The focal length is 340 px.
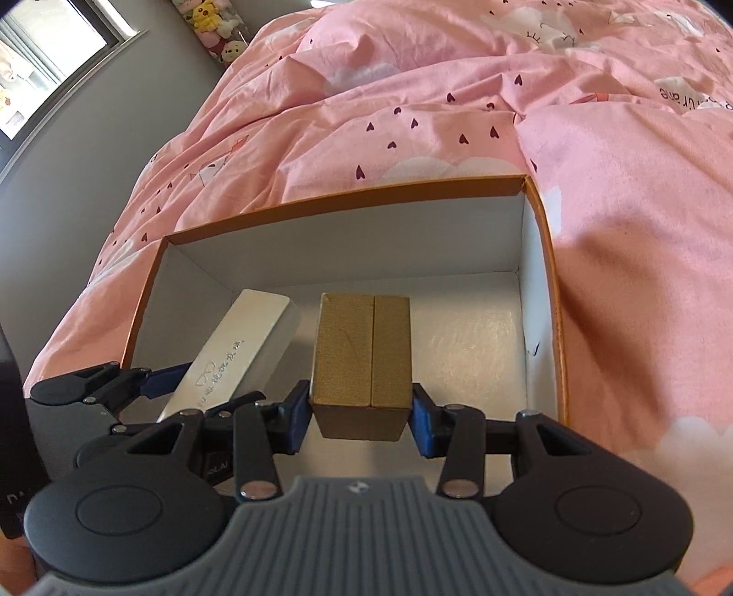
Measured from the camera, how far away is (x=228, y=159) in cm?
46.5

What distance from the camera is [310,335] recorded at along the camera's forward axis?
318 millimetres

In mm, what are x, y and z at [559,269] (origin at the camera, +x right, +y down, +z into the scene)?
(146, -29, 223)

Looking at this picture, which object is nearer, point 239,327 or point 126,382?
point 126,382

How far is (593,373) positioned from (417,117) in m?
0.313

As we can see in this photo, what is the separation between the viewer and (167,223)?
42.6 cm

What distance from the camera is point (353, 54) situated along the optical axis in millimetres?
434

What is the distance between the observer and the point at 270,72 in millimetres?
493

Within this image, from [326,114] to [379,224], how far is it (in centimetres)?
33.3

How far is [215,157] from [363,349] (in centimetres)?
49.8

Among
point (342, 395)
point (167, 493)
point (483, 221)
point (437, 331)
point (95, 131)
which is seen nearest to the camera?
point (167, 493)

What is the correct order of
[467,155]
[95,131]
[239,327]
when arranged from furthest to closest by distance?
[95,131] → [467,155] → [239,327]

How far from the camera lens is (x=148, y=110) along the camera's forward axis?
1.234 metres

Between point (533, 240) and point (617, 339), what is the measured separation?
0.265 ft

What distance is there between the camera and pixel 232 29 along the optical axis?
1.352 m

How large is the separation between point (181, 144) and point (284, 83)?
0.835 feet

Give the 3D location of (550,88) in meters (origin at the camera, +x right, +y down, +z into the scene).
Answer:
(0.218, -0.254, 0.290)

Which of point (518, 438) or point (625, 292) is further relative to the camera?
point (625, 292)

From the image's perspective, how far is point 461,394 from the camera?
251 mm

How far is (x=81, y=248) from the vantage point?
1064mm

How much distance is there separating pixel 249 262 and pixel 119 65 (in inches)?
66.51

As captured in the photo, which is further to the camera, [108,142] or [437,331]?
[108,142]

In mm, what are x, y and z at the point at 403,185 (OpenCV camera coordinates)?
(26, -75, 198)
